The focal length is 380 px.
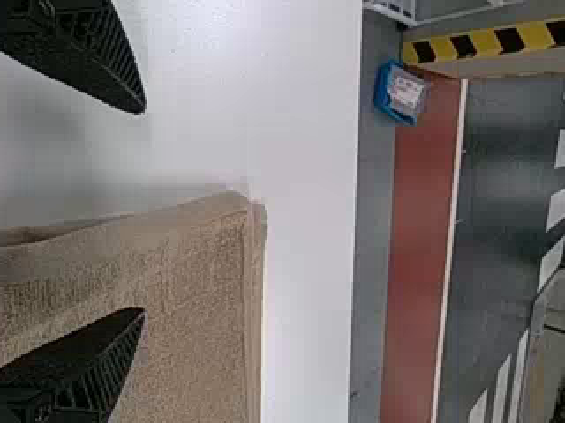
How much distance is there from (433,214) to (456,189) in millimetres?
384

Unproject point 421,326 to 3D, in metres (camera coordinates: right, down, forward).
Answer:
(0.951, 0.794, 2.585)

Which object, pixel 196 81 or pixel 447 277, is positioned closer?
pixel 196 81

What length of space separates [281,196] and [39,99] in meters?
0.17

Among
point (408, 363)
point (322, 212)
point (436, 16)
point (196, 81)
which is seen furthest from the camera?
point (408, 363)

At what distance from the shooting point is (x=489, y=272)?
12.006 feet

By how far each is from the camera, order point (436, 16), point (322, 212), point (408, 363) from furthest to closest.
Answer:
point (408, 363) → point (436, 16) → point (322, 212)

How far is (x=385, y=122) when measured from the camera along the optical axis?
1.88 m

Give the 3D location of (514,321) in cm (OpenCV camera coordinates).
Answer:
(301.0, 143.2, 481.7)

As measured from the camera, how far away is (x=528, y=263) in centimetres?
493.3

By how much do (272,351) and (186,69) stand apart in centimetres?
22.3

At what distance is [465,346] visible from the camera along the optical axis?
3390mm

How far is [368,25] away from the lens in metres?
1.67

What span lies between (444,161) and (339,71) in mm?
2394

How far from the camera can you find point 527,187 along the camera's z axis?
430.0 centimetres

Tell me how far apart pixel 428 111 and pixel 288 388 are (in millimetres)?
2176

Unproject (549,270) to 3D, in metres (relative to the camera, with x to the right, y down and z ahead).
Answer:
(4.512, 0.999, 6.236)

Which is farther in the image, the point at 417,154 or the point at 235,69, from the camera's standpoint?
the point at 417,154

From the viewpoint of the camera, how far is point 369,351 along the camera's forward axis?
6.854ft

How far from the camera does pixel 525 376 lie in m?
5.64

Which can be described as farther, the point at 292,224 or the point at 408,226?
the point at 408,226

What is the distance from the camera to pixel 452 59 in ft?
5.74

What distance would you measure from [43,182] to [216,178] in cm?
9.7
